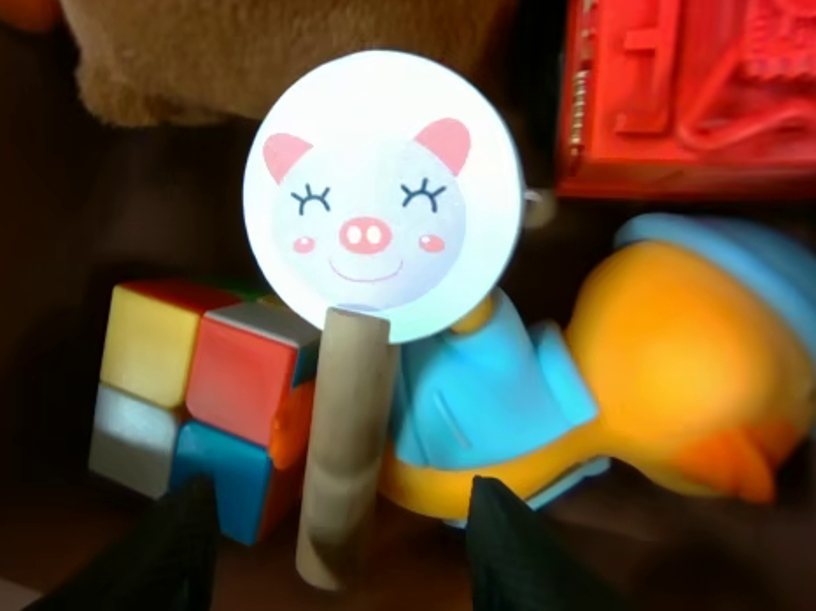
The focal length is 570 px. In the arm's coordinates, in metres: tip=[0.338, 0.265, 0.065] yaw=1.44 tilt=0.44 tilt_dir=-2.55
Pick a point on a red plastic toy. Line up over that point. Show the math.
Red plastic toy: at (734, 97)
Going straight down, the gripper lands at: (359, 475)
Gap right in the picture ≈ 0.053 m
Gap up in the picture ≈ 0.062 m
Picture right, in the arm's axes = (cos(yaw), sin(yaw)) = (cos(1.44), sin(1.44)) = (0.130, 0.991)
Picture up, in the arm's axes = (-sin(yaw), cos(yaw)) = (-0.991, 0.130)
Move = gap right × picture right + gap up × picture up = 0.053 × (0.130, 0.991) + 0.062 × (-0.991, 0.130) = (-0.055, 0.061) m
Goal = tip + move = (0.338, 0.265) + (-0.055, 0.061) = (0.283, 0.326) m
Distance to move = √((-0.055)² + 0.061²) = 0.082 m
Lined up to begin with (within 0.02 m)? 0.082 ≥ 0.02, so no
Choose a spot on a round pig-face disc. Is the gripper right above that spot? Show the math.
Round pig-face disc: at (372, 233)
Going straight down, the gripper lands at: (359, 475)
Gap right in the picture ≈ 0.003 m
Gap up in the picture ≈ 0.045 m
Picture right, in the arm's axes = (cos(yaw), sin(yaw)) = (cos(1.44), sin(1.44)) = (0.130, 0.991)
Picture up, in the arm's axes = (-sin(yaw), cos(yaw)) = (-0.991, 0.130)
Move = gap right × picture right + gap up × picture up = 0.003 × (0.130, 0.991) + 0.045 × (-0.991, 0.130) = (-0.044, 0.009) m
Goal = tip + move = (0.338, 0.265) + (-0.044, 0.009) = (0.294, 0.274) m
Distance to move = √((-0.044)² + 0.009²) = 0.045 m
Lined up (within 0.02 m)? 0.045 ≥ 0.02, so no
